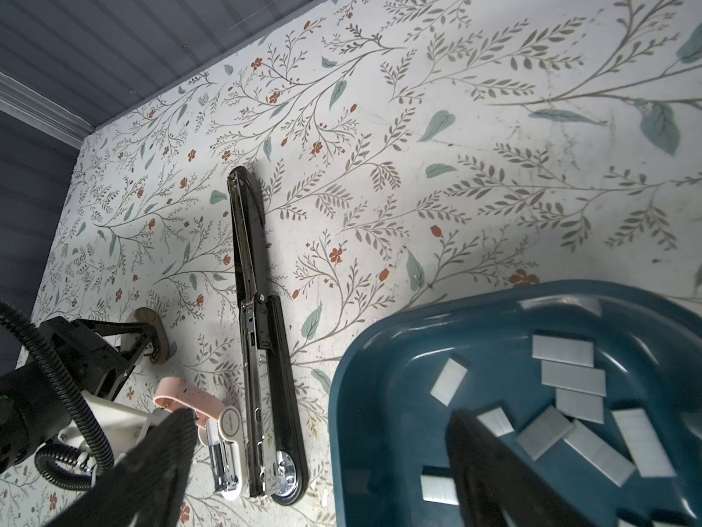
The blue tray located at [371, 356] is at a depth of 181 millimeters.
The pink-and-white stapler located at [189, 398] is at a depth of 226 millimeters.
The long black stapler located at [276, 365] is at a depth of 248 millimeters.
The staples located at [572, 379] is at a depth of 175 millimeters.
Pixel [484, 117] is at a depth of 238 millimeters.
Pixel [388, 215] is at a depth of 252 millimeters.
